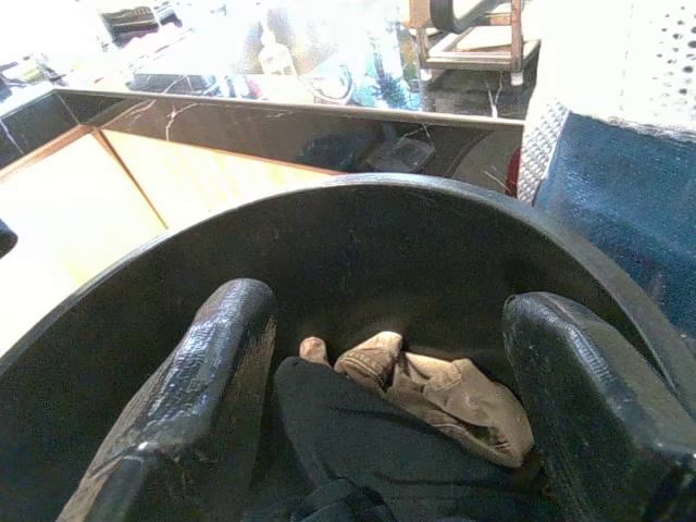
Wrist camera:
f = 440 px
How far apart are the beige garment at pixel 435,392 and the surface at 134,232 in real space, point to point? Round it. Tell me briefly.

Approximately 125 cm.

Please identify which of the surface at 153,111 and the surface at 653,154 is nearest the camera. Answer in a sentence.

The surface at 653,154 is closer to the camera.

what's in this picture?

A wrist camera view looking into a round black bin or basket with a tan garment and a dark garment at the bottom, with two black gripper fingers in front.

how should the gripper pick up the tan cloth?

Pinch a raised fold of the cloth and lift slowly so it doesn't drag the dark fabric along.

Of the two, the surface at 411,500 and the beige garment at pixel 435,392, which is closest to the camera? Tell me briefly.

The surface at 411,500, by the look of it.

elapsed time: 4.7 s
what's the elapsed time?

The elapsed time is 4.7 s.

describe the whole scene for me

Two black gripper fingers reach into a dark, round container holding tan and black fabric. Behind it is a black counter edge with white veins above light wood panels, with a bottle and other items in bright light on top. A blue and white textured item is on the right.

